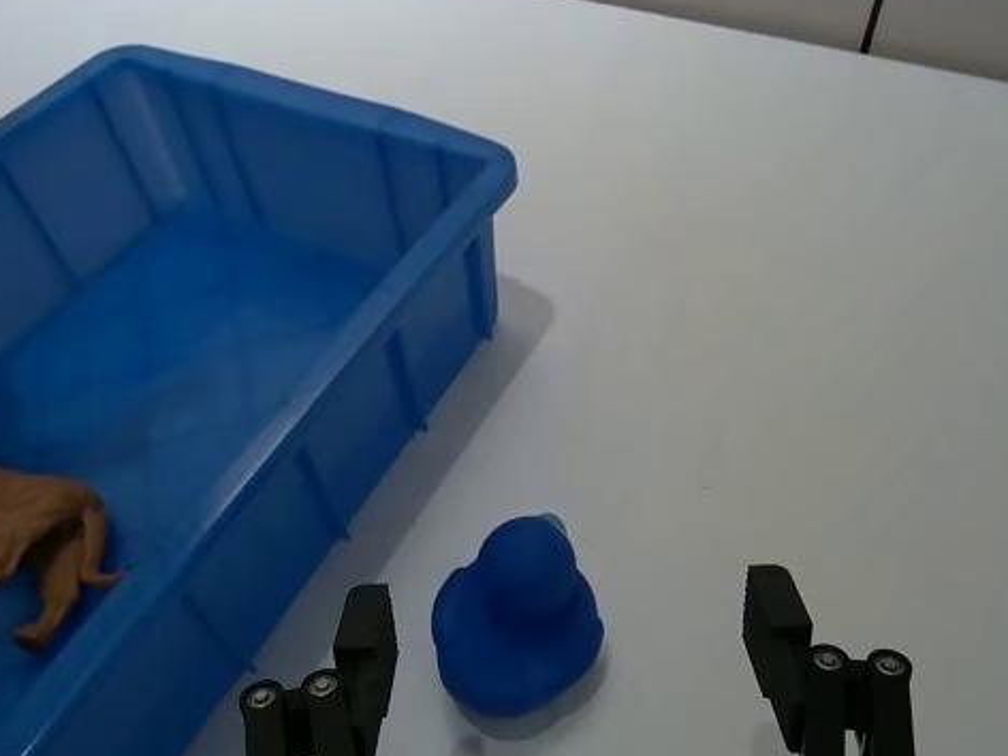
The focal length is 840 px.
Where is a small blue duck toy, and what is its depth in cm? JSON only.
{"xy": [517, 609], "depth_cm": 21.8}
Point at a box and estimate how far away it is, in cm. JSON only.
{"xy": [402, 152], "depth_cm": 29.8}
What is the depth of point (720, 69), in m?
0.45
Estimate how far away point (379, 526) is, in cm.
28.0
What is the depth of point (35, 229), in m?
0.32
